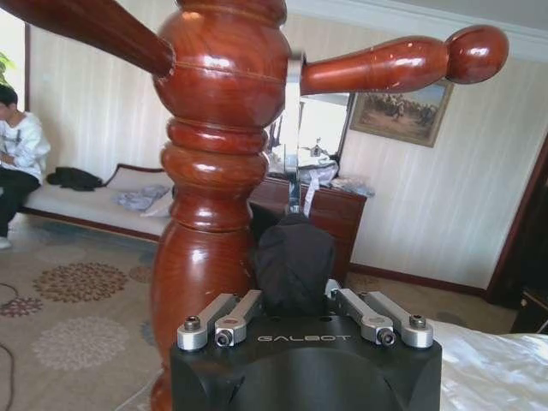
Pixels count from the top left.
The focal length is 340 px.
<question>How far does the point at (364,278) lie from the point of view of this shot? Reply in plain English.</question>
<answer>Around 3.45 m.</answer>
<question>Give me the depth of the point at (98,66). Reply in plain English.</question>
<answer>Estimated at 3.21 m.</answer>
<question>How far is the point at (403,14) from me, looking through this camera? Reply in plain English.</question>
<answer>I'd say 2.97 m.</answer>
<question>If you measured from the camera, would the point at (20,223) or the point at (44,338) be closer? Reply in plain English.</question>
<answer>It looks like the point at (44,338) is nearer.</answer>
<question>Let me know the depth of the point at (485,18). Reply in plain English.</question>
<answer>Roughly 2.88 m.</answer>
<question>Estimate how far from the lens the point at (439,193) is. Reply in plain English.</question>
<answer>Close to 3.33 m.</answer>
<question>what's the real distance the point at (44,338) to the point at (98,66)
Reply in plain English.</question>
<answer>Just about 2.55 m.</answer>
